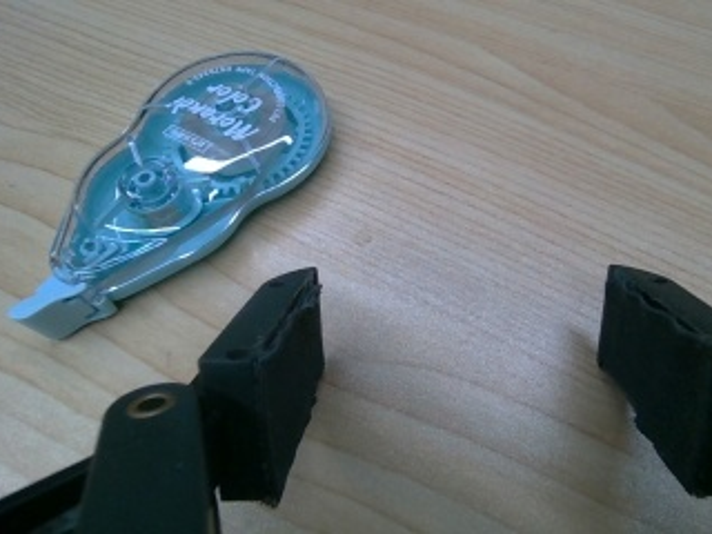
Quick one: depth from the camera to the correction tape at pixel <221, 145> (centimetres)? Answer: 12.5 centimetres, roughly.
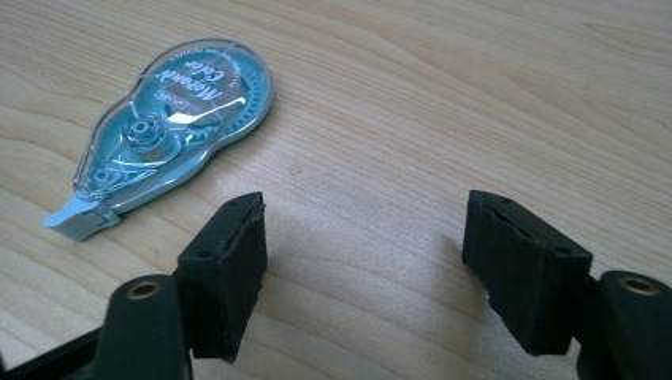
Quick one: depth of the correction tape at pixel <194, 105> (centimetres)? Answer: 12.6 centimetres, roughly.
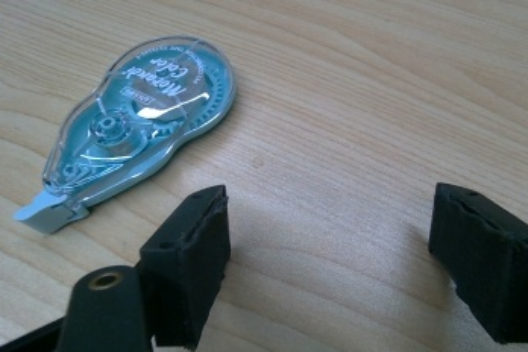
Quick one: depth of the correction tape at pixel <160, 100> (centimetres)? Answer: 12.4 centimetres, roughly.
